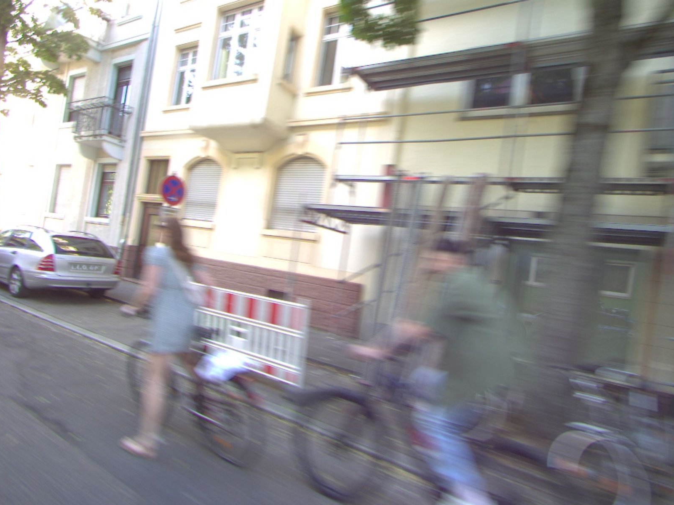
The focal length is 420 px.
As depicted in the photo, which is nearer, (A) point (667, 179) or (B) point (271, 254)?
(A) point (667, 179)

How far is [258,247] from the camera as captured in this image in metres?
10.3

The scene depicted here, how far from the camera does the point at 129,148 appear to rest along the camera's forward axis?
45.8 feet

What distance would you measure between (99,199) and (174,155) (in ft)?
15.0

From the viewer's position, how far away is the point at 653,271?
576 centimetres

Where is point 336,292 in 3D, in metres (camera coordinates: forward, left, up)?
(8.74, -0.01, -0.81)

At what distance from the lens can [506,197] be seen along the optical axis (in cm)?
705

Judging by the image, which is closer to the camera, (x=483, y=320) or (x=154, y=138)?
(x=483, y=320)

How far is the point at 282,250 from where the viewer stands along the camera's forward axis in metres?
9.82

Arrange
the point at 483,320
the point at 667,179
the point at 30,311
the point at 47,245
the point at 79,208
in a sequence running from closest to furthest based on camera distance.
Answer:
1. the point at 483,320
2. the point at 667,179
3. the point at 30,311
4. the point at 47,245
5. the point at 79,208

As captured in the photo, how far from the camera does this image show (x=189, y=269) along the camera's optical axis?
11.0ft

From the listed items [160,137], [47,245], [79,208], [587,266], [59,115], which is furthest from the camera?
[59,115]

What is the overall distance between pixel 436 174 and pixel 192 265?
5611 millimetres

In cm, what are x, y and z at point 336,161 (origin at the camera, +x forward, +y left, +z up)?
(784, 0, 164)

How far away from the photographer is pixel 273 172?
408 inches

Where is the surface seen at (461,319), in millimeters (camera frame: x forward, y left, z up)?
(2360, -723, -373)

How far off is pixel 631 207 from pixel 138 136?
1354 centimetres

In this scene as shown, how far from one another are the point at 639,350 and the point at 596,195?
341cm

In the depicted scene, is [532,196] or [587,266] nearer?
[587,266]

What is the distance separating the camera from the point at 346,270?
8735 millimetres

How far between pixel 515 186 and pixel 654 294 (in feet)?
8.11

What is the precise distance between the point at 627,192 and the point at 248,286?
790 cm

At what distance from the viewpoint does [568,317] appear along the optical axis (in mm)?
3852
